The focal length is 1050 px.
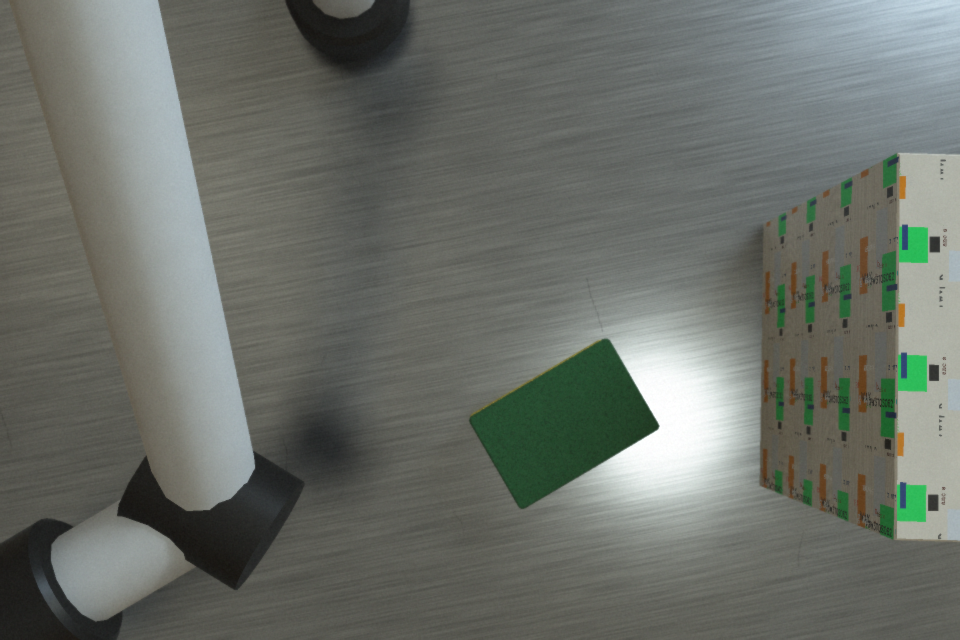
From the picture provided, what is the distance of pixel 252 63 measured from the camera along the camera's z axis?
0.661m

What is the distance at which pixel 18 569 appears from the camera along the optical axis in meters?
0.451

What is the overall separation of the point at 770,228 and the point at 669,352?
9.7 centimetres

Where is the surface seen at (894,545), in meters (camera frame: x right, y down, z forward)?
(0.255, 0.139, 0.645)

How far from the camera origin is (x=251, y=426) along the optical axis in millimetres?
649

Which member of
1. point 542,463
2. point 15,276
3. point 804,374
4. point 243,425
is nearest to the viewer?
point 243,425

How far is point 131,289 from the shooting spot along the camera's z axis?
1.228 ft

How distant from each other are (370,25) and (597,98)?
5.83 inches

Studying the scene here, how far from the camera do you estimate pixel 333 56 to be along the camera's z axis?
656mm

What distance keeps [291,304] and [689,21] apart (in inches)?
12.11

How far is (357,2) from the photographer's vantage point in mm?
608

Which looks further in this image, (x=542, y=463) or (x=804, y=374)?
(x=542, y=463)

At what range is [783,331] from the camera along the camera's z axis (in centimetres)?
60.4

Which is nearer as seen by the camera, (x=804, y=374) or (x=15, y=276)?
(x=804, y=374)

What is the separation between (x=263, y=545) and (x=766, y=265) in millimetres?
351

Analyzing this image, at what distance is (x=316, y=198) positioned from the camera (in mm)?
657

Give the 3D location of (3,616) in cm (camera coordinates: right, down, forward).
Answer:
(-20.3, 12.6, 44.6)

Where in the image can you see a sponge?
(563, 422)
